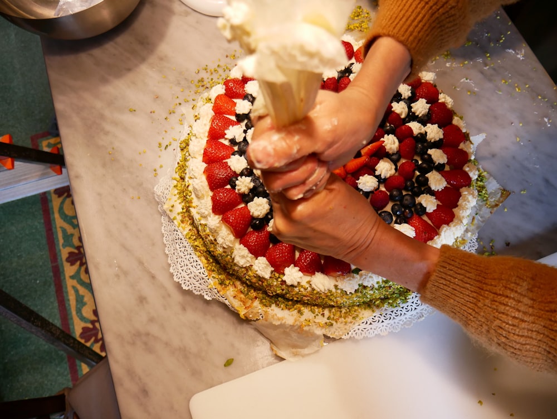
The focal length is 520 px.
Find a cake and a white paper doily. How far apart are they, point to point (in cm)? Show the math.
Cake: at (382, 172), depth ≈ 51.9 cm
White paper doily: at (201, 282), depth ≈ 57.0 cm
Offset in the image plane ≈ 22.0 cm
Depth offset = 57.0 - 51.9 = 5.1 cm
Straight-line distance = sqrt(offset in the image plane^2 + depth offset^2) = sqrt(22.0^2 + 5.1^2) = 22.6 cm
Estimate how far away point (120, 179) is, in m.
0.64
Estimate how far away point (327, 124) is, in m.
0.35
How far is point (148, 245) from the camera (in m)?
0.61
